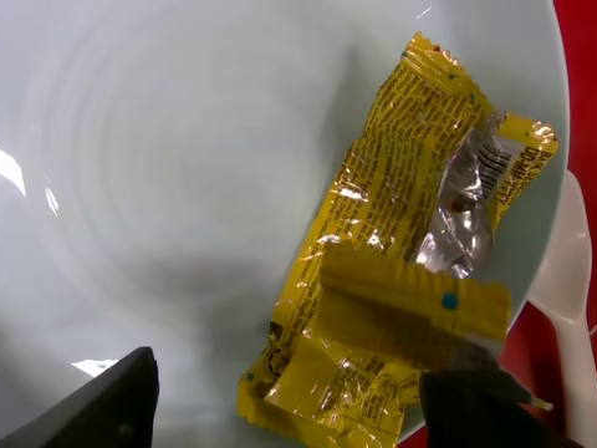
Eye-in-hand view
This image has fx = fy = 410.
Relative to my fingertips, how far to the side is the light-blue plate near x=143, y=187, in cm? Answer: left by 4.0 centimetres
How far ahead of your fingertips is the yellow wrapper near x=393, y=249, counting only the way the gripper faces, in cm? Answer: 2.5 centimetres
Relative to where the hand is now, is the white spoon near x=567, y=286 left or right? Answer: right
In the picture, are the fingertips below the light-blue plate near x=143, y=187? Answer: yes
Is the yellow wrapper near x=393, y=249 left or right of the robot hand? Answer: right
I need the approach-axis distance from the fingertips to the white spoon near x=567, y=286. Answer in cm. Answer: 4.5 centimetres
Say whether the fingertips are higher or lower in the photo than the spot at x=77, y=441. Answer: higher
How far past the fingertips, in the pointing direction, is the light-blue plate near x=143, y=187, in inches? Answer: 1.3 inches
